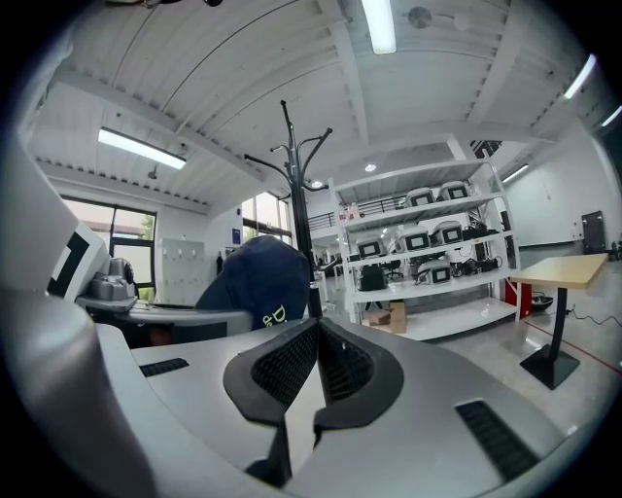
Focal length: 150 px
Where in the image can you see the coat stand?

[297, 195]

